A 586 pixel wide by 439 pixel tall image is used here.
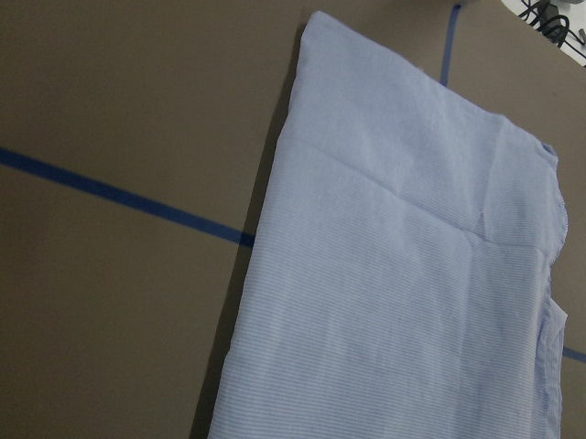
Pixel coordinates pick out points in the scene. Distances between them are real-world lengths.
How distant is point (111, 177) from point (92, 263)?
57mm

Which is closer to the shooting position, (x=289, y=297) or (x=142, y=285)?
(x=142, y=285)

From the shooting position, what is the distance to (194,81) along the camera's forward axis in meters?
0.319

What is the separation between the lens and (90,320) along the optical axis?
26.0cm

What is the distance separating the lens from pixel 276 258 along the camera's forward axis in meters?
0.318

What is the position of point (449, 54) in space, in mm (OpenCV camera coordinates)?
(170, -183, 464)

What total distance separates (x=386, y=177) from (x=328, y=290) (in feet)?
0.405

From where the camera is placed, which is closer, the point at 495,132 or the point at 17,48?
the point at 17,48

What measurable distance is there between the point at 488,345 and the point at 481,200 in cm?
14.7

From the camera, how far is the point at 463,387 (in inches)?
14.89

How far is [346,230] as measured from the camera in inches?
13.90

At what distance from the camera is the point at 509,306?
408mm

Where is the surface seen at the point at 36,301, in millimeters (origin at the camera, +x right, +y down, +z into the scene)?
(-151, 47, 250)

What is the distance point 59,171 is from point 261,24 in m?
0.201

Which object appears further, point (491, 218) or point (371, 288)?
point (491, 218)

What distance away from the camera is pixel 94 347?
10.16 inches

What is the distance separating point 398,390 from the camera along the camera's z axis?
0.347m

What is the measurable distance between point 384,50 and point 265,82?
142 millimetres

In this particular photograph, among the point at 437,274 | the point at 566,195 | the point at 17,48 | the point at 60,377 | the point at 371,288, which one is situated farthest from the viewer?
the point at 566,195

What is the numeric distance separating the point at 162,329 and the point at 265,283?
3.02 inches

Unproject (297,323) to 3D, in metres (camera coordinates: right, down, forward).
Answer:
(0.003, 0.076, 0.318)

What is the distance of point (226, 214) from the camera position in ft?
1.018

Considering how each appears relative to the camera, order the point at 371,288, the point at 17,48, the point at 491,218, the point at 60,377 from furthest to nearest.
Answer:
the point at 491,218 → the point at 371,288 → the point at 17,48 → the point at 60,377
